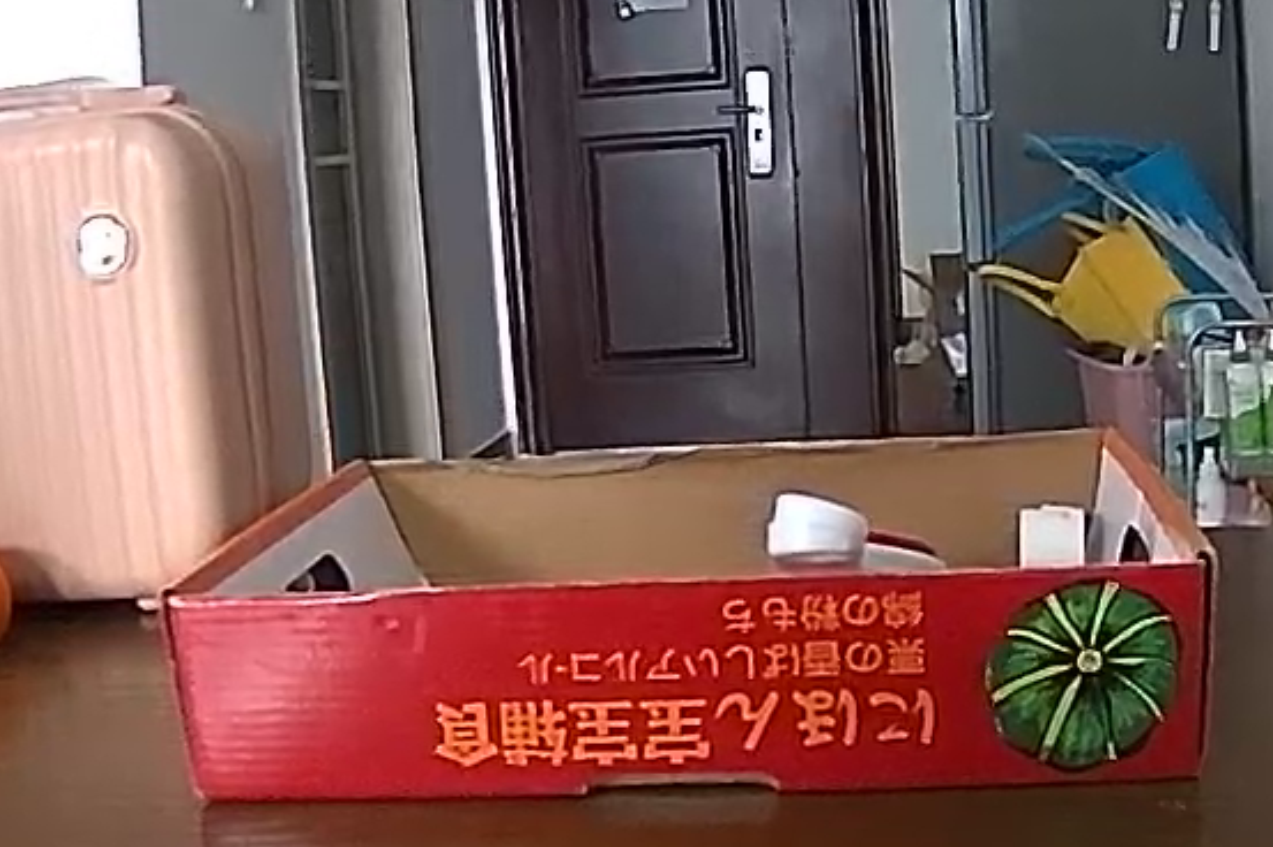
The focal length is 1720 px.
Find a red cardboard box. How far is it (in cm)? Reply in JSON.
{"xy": [572, 622], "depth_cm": 51.6}
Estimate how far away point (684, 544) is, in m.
0.74
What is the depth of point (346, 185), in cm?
422.7
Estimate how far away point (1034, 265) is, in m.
3.07
